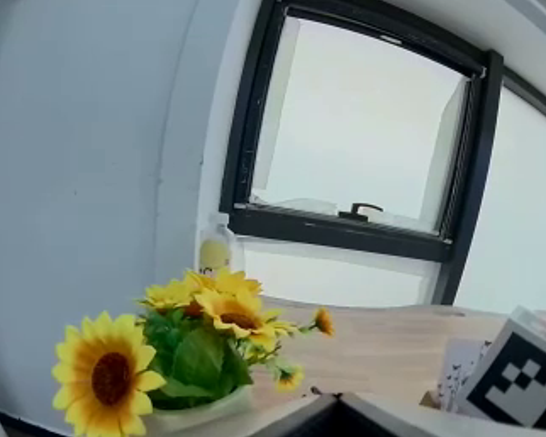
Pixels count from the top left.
How far is the surface at 390,126 from where the picture was taken in cm? Roughly is fine. Just the number.
=> 89
How far is the surface at 131,234 from where the picture was taken in cm? Roughly is fine. Just the number.
=> 56
How far is the surface at 228,53 from where the picture was taken in cm? Roughly is fine. Just the number.
=> 56
How far is the surface at 360,160 from where the picture was taken in cm? Roughly is fine. Just the number.
=> 91
How far is the surface at 378,26 from where the picture was taken in cm? Roughly is fine. Just the number.
=> 77
How far is the surface at 467,232 from where the picture was taken in cm? Roughly is fine. Just the number.
=> 84
What is the distance between the surface at 131,234 and the surface at 134,68, measured point to point in cm? Roughly is fine. Just the number.
=> 37
